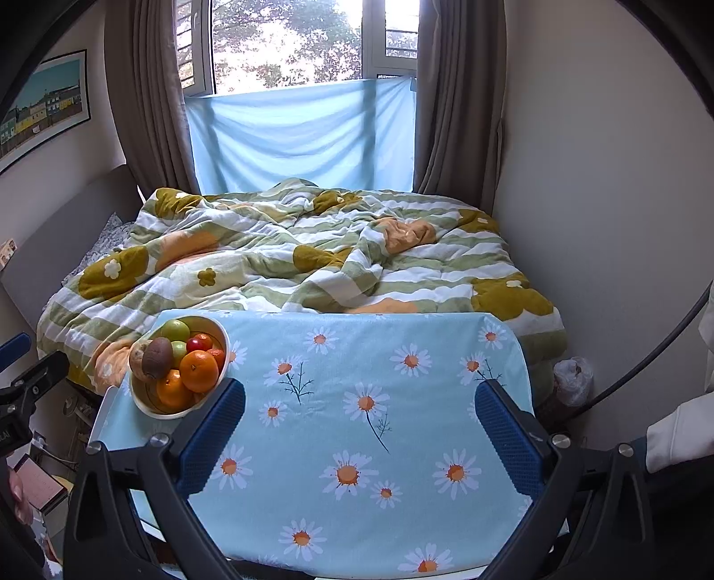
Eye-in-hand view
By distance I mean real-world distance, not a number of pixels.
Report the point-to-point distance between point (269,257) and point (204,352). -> 0.561 m
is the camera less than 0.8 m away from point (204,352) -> Yes
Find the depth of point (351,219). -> 1.072 m
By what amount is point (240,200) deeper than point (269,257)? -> 0.411 m
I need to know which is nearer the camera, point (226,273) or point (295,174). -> Point (226,273)
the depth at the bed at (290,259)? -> 0.839 m
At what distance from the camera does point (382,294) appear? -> 0.782 m
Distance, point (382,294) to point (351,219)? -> 0.440 m
